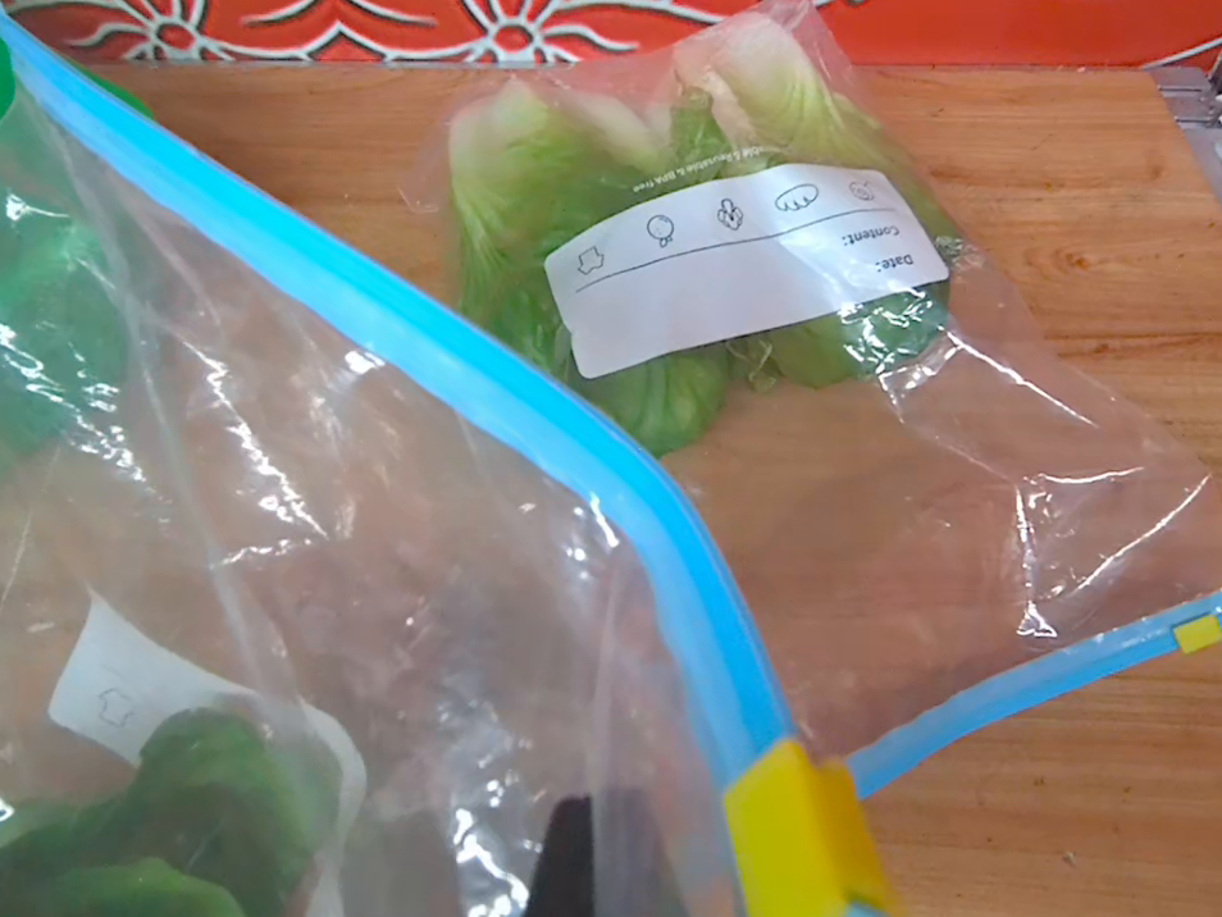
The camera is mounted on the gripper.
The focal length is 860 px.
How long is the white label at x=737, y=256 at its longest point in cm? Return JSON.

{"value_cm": 13.6}

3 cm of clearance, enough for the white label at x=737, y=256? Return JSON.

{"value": false}

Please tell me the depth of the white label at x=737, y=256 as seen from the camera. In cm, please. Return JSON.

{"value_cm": 31.1}

